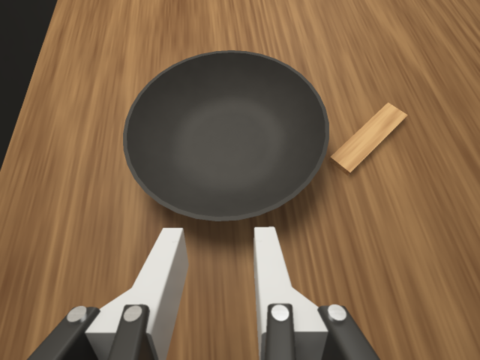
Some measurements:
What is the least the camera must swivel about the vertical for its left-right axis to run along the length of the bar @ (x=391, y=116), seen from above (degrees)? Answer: 43 deg
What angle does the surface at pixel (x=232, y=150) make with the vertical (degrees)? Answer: 90 deg
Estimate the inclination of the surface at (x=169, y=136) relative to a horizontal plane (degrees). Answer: 32 deg
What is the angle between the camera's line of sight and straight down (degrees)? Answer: 25 deg
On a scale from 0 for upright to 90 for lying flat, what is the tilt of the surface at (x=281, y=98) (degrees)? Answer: 48 deg
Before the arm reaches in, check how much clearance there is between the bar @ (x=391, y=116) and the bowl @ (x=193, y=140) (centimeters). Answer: 2.4 cm
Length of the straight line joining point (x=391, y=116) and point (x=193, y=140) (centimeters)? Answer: 18.3 cm
